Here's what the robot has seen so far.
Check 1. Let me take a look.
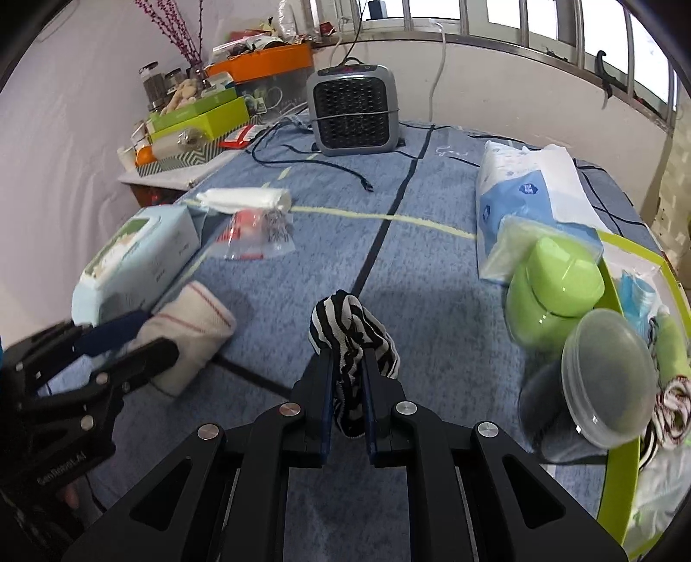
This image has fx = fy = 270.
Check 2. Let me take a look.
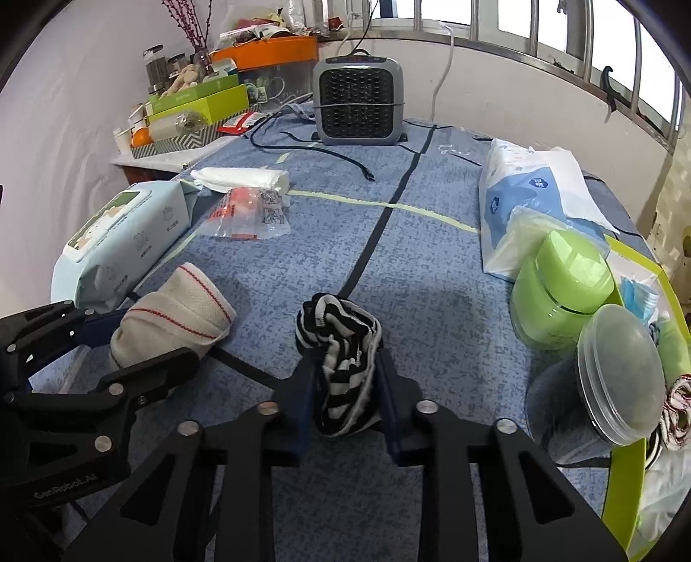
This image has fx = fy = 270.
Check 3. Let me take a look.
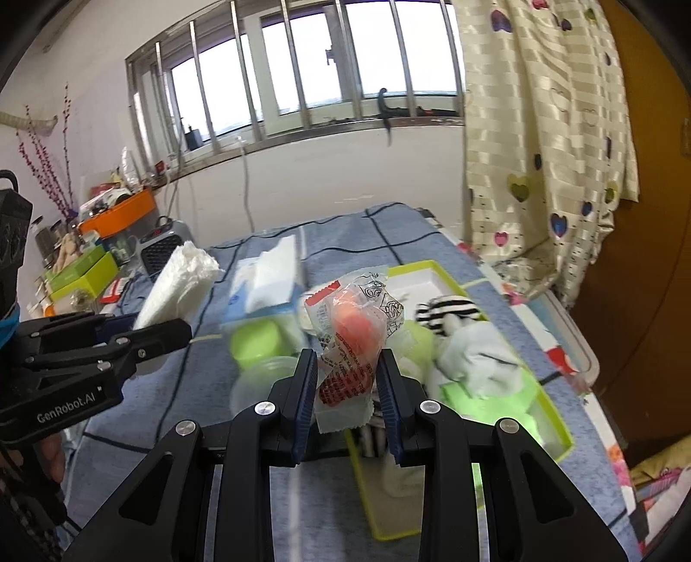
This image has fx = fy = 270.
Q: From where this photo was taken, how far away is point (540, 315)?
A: 663mm.
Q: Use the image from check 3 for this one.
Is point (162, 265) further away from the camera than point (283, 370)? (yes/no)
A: Yes.
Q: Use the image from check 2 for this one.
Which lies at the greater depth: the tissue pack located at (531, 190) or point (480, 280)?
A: Point (480, 280).
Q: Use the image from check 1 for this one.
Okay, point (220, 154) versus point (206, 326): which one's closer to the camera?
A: Point (206, 326).
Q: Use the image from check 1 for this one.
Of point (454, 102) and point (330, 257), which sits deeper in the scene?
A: Point (454, 102).
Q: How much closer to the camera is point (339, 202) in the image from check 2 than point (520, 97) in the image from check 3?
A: 139mm.
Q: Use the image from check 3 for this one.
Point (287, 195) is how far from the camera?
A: 697mm.
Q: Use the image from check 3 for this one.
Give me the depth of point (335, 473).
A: 170mm.
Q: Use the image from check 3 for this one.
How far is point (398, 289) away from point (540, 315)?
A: 635mm.
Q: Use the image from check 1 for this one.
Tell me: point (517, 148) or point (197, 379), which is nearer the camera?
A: Point (197, 379).
